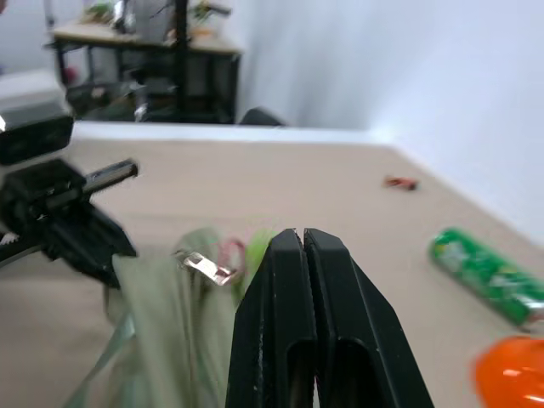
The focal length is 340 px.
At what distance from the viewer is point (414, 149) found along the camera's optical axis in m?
0.849

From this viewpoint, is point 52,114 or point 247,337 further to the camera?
point 52,114

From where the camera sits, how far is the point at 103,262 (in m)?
0.186

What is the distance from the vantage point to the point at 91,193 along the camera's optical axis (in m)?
0.223

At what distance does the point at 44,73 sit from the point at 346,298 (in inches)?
7.77

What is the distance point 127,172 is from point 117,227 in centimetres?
4.9

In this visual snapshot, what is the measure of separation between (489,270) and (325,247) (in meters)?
0.430

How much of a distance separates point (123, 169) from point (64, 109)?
0.212ft

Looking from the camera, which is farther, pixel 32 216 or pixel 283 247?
pixel 32 216

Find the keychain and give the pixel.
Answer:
[258,249]

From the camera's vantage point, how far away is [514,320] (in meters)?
0.397

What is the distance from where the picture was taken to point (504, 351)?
0.325 meters

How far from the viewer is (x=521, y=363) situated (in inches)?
12.14

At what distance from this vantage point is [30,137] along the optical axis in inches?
7.06

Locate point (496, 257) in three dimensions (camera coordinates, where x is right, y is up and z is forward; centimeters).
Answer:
(29.1, -6.8, 42.6)

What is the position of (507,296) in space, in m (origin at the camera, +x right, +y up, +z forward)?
(0.284, -0.110, 0.398)

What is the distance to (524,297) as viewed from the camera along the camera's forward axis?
385mm

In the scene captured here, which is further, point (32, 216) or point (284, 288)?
point (32, 216)
